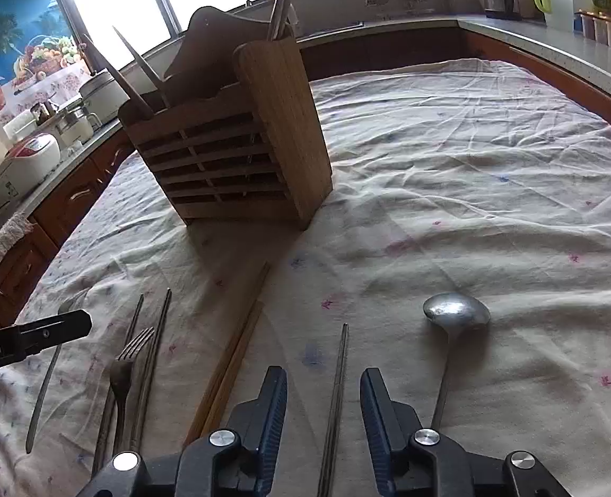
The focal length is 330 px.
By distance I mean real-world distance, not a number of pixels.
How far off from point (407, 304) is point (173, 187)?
22.5cm

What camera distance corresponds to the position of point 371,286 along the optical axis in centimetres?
18.3

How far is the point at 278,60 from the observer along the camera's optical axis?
18.9cm

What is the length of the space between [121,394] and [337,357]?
5.56 inches

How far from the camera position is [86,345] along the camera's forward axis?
22.8 centimetres

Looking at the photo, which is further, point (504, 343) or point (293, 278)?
point (293, 278)

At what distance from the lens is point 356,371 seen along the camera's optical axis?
0.147 metres

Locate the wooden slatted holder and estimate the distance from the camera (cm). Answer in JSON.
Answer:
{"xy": [239, 160], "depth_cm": 22.4}

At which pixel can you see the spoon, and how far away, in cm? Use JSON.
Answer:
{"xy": [455, 310], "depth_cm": 14.8}

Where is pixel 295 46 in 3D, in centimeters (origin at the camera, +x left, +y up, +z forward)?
(0.8, 14.5, 20.2)

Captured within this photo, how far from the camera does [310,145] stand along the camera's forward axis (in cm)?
23.5

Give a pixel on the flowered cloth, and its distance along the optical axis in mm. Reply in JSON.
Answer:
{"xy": [499, 181], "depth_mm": 217}

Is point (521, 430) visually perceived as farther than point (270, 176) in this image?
No

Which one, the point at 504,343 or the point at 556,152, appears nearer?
the point at 504,343

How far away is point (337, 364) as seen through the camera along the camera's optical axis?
153 mm

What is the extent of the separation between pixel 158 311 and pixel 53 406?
0.438 feet

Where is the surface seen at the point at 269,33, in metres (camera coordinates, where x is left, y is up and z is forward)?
(0.026, 0.149, 0.189)

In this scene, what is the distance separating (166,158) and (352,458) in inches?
10.03

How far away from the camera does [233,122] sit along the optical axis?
0.200 metres

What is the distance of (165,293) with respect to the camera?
0.241 metres

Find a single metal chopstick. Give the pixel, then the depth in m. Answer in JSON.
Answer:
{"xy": [339, 395], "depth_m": 0.141}
